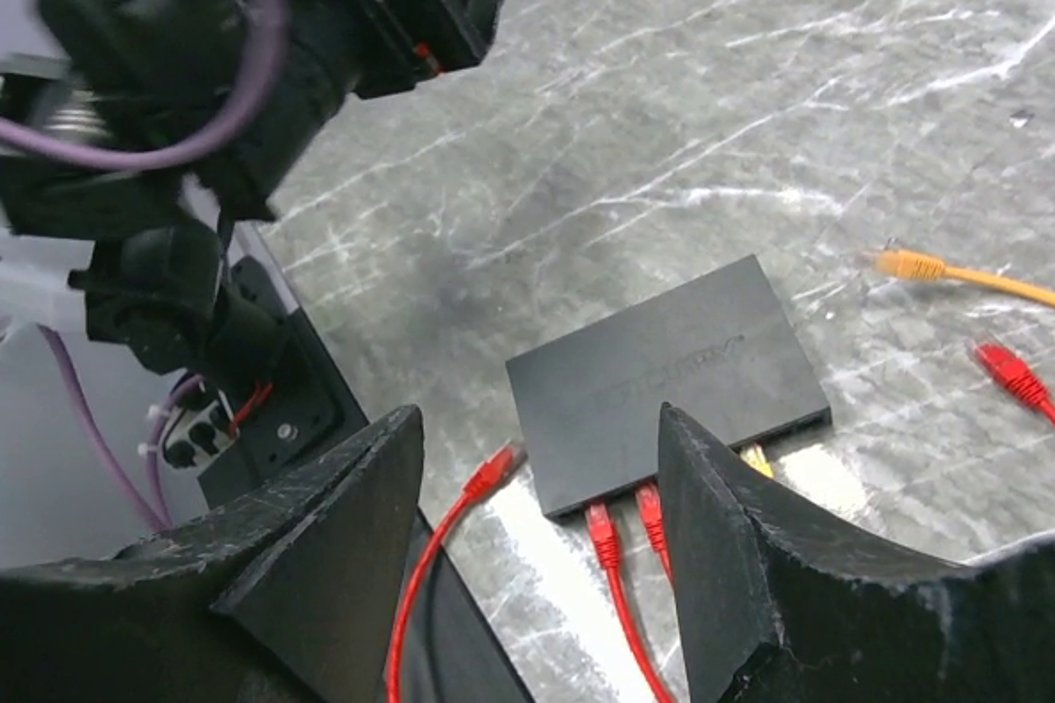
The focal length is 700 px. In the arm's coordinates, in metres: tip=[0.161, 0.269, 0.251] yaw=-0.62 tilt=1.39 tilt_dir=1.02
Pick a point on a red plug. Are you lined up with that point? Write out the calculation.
Red plug: pixel (1000, 362)
Going straight down, the gripper lands at: (737, 589)
Offset right in the picture ≈ 0.140 m
Offset up in the picture ≈ 0.095 m
Picture right, in the arm's axes = (cos(yaw), sin(yaw)) = (cos(-0.62), sin(-0.62)) = (0.814, -0.581)
Picture up, in the arm's axes = (-sin(yaw), cos(yaw)) = (0.581, 0.814)
Move = offset right * picture right + offset up * picture up = 0.140 * (0.814, -0.581) + 0.095 * (0.581, 0.814) = (0.169, -0.004) m
Target = tip + move = (0.161, 0.269) + (0.169, -0.004) = (0.330, 0.265) m
Distance to move = sqrt(0.169^2 + (-0.004)^2) = 0.169 m
Lined up (within 0.02 m)? 0.169 >= 0.02, so no
